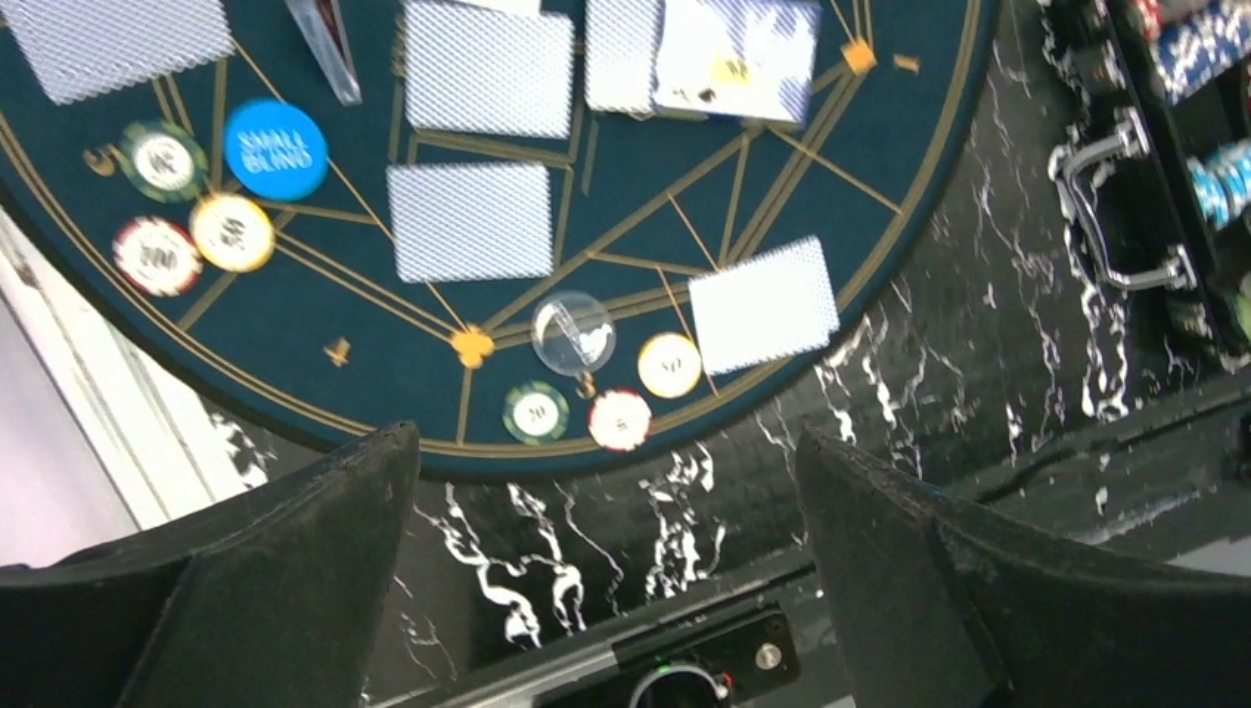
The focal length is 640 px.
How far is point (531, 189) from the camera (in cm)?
36.8
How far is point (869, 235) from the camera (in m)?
0.412
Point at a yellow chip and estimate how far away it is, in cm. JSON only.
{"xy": [232, 229], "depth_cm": 34.3}
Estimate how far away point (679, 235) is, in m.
0.390
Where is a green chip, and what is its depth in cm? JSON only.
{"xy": [536, 406], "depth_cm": 39.8}
